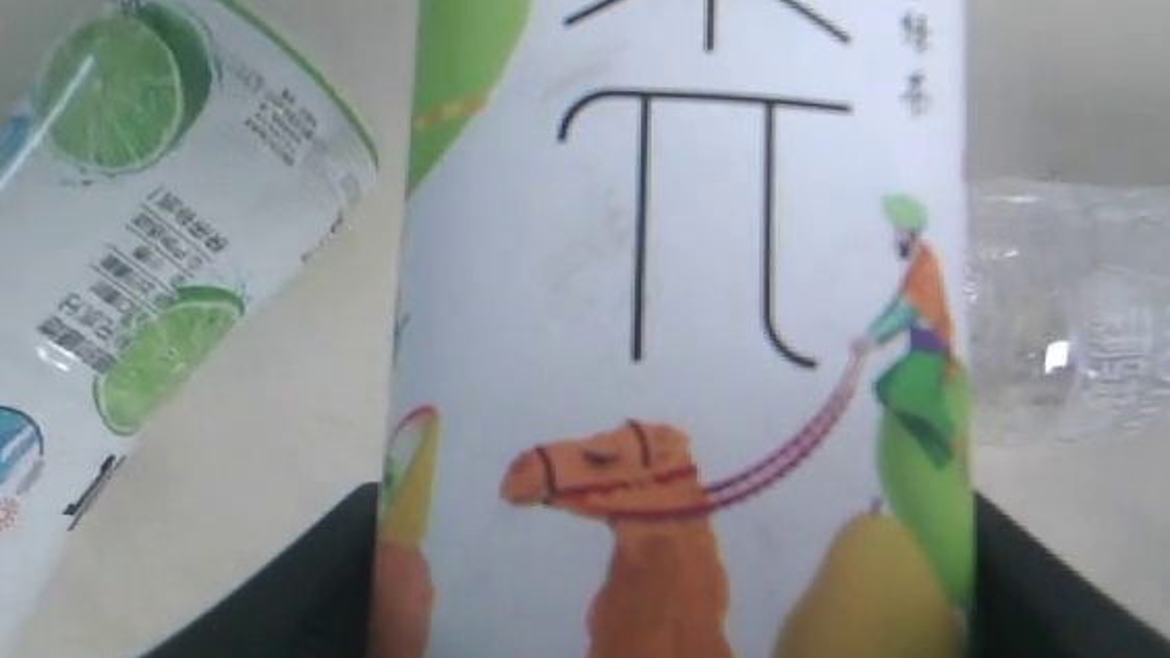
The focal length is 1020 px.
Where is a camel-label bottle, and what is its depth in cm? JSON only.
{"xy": [675, 584], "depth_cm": 8.3}
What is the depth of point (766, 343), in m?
0.088
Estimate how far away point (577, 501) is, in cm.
8.4
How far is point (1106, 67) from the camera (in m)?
0.324
